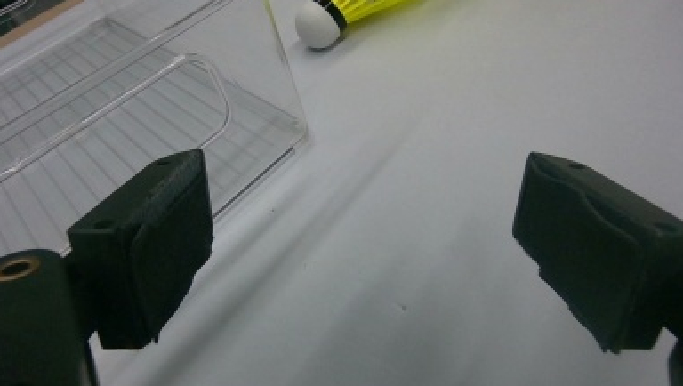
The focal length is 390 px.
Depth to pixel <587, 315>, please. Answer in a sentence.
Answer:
It's about 7.8 cm away.
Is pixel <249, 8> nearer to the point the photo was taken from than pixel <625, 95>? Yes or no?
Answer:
yes
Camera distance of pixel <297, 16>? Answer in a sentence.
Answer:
I'd estimate 22.0 cm.
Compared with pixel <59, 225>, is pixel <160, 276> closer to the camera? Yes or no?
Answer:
yes
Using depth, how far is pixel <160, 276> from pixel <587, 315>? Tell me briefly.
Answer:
Approximately 8.6 cm.
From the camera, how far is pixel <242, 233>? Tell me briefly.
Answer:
Roughly 16.0 cm.
